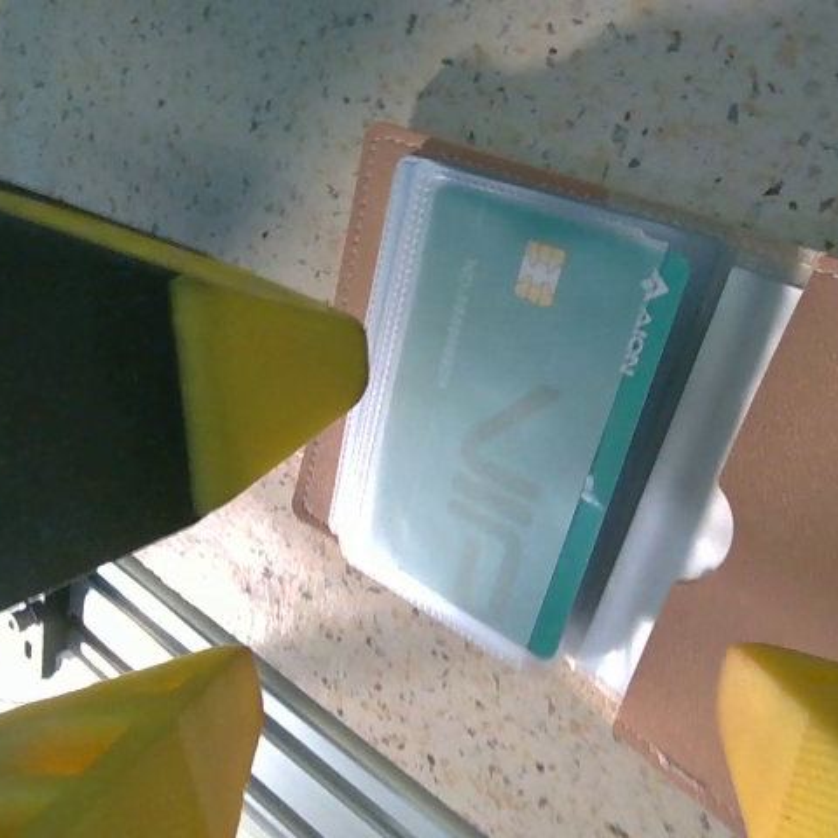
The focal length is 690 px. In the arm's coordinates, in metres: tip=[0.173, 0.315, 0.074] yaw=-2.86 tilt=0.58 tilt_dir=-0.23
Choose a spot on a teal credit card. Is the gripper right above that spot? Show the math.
Teal credit card: at (542, 313)
Where the gripper would land: (611, 559)
Offset right in the picture ≈ -0.014 m
Offset up in the picture ≈ 0.049 m
Picture right, in the arm's axes = (cos(yaw), sin(yaw)) = (cos(-2.86), sin(-2.86)) = (-0.961, -0.278)
Picture up, in the arm's axes = (-sin(yaw), cos(yaw)) = (0.278, -0.961)
Move = offset right * picture right + offset up * picture up = -0.014 * (-0.961, -0.278) + 0.049 * (0.278, -0.961) = (0.027, -0.043) m
New position = tip + move = (0.173, 0.315) + (0.027, -0.043) = (0.200, 0.272) m
Distance to move = sqrt(0.027^2 + (-0.043)^2) = 0.051 m
Lined up (within 0.02 m)? 0.051 >= 0.02, so no
